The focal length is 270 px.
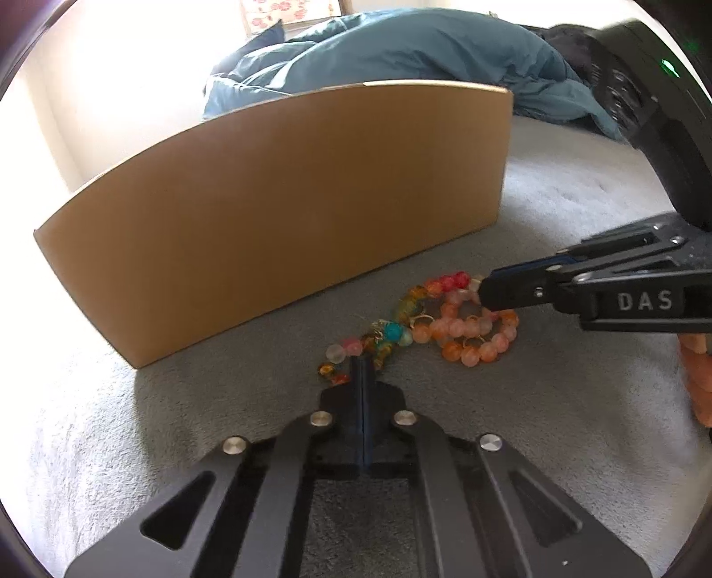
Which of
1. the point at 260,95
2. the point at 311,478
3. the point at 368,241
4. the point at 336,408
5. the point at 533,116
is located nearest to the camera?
the point at 311,478

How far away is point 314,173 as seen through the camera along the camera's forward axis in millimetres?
111

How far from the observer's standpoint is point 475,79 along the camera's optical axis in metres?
0.398

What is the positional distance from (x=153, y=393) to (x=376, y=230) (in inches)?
6.40

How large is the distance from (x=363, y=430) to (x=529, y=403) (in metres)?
0.076

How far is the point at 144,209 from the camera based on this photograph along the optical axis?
0.083 meters

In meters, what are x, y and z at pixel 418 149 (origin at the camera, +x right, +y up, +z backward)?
(0.033, 0.078, -0.124)

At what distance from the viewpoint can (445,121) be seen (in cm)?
11.8

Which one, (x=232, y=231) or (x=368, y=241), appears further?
(x=368, y=241)

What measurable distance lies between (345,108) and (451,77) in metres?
0.495

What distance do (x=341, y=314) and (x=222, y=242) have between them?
0.241 feet

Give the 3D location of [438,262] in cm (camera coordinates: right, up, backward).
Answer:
(5.2, 2.3, -16.9)

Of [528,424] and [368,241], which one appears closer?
[528,424]

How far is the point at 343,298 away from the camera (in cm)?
15.7

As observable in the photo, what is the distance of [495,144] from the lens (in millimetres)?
142

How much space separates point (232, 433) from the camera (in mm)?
105

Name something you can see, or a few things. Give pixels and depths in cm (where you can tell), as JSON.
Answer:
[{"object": "multicoloured bracelet", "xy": [394, 331]}, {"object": "blue duvet", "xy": [401, 49]}, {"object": "cardboard box", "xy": [289, 214], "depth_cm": 11.9}]

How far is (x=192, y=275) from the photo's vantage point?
11.5 centimetres
